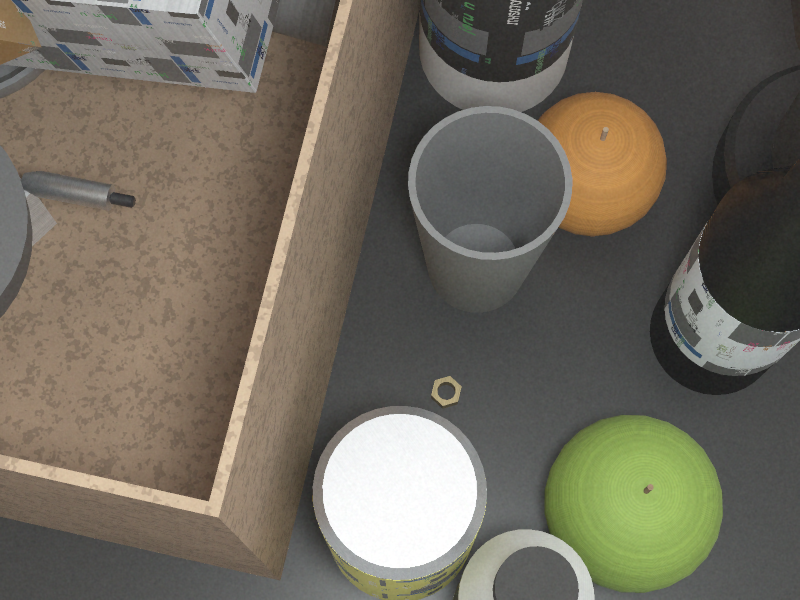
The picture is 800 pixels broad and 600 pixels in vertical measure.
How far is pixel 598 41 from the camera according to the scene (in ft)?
2.326

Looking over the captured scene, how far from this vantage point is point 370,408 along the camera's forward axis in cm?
65.6

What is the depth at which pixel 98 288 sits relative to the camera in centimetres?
67.0

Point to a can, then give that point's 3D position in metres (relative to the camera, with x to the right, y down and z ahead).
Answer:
[399,501], at (0.000, 0.075, 0.522)

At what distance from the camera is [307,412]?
1.964 ft

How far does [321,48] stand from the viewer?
70.5 centimetres

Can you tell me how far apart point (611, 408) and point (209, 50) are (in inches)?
10.00

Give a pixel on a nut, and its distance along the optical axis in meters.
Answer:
(446, 382), 0.654 meters

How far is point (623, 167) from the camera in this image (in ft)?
2.053

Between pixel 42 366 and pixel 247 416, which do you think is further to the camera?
pixel 42 366

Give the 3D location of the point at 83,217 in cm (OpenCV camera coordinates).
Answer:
(-15.4, -4.0, 68.0)

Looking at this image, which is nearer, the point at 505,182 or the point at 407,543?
the point at 407,543

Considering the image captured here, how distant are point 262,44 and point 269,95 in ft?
0.396

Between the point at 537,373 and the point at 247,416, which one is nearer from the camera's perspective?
the point at 247,416

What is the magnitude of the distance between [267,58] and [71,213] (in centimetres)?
12.5

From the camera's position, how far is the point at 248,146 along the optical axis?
690mm

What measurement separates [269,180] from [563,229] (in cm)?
14.6

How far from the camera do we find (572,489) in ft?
1.920

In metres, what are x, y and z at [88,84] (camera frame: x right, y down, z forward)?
(-0.156, -0.108, 0.700)
